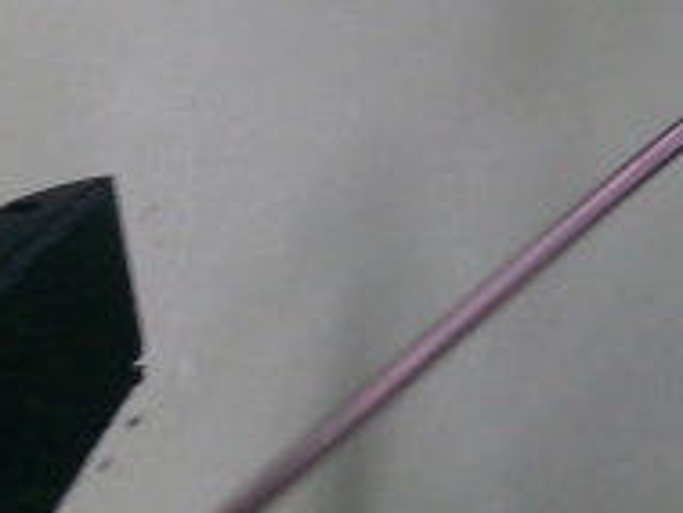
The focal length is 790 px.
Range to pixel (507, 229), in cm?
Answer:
18.2 cm.
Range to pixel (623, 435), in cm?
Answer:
16.5 cm.
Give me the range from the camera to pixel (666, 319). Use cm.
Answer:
17.3 cm.
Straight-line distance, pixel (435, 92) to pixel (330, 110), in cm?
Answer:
2.6 cm.
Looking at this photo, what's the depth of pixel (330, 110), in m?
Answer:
0.195 m.
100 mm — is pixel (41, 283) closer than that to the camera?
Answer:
Yes.
